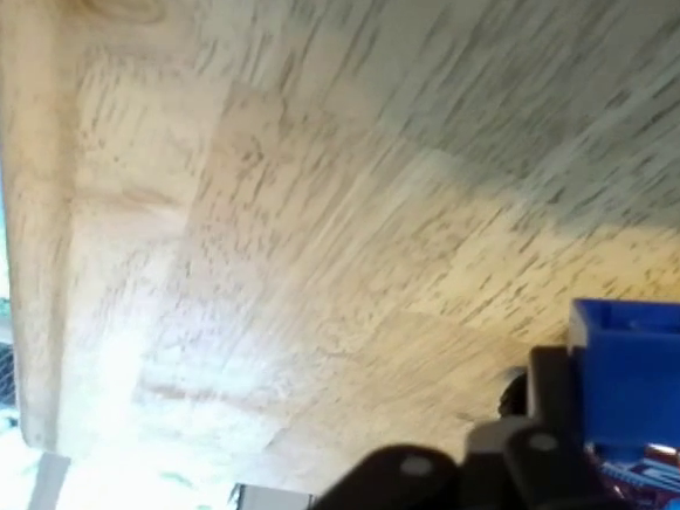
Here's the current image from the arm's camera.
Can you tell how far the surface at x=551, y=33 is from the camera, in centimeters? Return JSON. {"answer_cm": 14.8}
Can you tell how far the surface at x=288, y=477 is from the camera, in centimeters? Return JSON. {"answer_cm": 48.2}
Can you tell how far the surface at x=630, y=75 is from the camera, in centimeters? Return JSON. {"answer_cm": 15.4}
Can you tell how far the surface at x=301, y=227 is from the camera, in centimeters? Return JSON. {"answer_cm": 22.6}
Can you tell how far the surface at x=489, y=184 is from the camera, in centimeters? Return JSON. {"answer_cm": 19.3}
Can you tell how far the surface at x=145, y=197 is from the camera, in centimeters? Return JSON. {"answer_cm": 22.4}
